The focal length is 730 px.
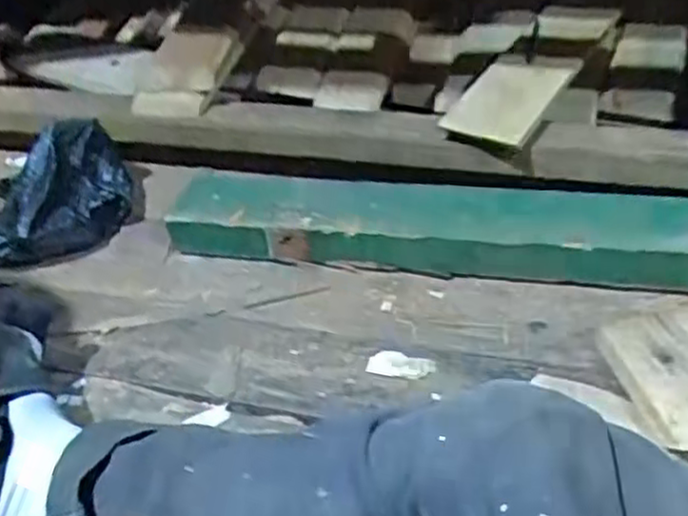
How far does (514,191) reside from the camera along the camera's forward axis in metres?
0.899

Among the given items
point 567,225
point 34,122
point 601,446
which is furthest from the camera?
point 34,122

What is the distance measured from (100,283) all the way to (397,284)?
38.1 centimetres

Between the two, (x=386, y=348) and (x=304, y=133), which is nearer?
(x=386, y=348)

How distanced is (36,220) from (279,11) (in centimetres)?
54.6

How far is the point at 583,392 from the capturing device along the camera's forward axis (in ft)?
2.355

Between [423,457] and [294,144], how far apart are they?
0.645m

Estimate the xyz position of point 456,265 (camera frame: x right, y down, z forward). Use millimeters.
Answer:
(135, 9, 874)

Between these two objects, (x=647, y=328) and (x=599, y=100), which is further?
(x=599, y=100)

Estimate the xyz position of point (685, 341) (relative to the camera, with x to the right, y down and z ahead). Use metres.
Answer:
(0.344, 0.084, 0.730)

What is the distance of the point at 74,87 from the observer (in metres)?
1.331

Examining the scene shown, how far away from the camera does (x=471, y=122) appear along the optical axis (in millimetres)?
1063

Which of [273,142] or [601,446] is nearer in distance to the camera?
[601,446]

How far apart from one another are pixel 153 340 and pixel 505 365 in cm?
39.3

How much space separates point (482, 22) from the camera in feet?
3.672

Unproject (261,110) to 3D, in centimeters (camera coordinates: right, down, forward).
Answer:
(-11.8, -21.0, 104.7)

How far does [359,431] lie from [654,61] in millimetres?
895

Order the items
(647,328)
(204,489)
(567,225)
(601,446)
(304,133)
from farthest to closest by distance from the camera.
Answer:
1. (304,133)
2. (567,225)
3. (647,328)
4. (204,489)
5. (601,446)

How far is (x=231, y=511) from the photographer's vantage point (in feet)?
1.729

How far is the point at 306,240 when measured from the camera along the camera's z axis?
90.5 cm

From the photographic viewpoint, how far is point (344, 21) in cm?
121.3

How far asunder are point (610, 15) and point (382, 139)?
18.81 inches

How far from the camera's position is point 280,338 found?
82.5cm
